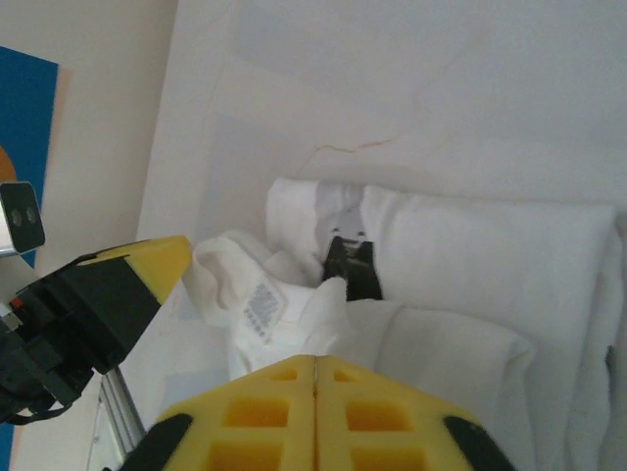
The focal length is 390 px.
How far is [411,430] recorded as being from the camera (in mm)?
62

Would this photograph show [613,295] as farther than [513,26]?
No

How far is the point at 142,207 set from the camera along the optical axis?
605 millimetres

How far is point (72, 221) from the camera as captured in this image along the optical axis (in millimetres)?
599

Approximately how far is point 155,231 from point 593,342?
522mm

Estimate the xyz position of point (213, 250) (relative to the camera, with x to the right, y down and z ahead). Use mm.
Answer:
(-63, 10, 247)

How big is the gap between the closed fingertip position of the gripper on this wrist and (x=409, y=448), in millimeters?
38

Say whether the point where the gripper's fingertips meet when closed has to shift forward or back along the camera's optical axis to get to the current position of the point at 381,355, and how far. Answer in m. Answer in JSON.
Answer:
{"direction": "forward", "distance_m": 0.067}

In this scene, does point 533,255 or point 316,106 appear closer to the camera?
point 533,255

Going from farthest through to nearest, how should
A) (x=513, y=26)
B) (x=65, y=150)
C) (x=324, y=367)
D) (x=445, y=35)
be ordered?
(x=65, y=150) → (x=445, y=35) → (x=513, y=26) → (x=324, y=367)

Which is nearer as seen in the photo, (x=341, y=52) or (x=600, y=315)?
(x=600, y=315)

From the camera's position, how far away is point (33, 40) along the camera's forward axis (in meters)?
0.519

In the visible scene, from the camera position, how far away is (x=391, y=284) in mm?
187

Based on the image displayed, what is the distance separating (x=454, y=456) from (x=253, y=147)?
0.328 m

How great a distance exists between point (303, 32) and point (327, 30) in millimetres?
33

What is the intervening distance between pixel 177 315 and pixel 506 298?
1.297 feet

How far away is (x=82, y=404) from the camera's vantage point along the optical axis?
70.1cm

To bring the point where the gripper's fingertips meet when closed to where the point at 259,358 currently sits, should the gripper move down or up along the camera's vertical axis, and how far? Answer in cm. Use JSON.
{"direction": "down", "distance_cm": 2.8}

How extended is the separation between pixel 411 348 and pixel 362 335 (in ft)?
0.067

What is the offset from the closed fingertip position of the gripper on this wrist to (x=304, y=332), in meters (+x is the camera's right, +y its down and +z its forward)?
(-0.005, 0.008, 0.074)

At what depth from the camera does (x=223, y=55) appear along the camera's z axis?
0.419 meters

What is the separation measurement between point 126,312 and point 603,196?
0.789 feet

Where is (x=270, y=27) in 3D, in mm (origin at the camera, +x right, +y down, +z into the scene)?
(-37, -188, 347)

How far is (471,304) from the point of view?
6.36 inches

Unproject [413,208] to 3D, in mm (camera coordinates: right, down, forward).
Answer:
(50, -13, 188)

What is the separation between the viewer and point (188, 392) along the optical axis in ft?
1.366

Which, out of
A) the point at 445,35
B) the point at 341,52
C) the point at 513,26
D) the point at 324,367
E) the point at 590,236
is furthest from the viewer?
the point at 341,52
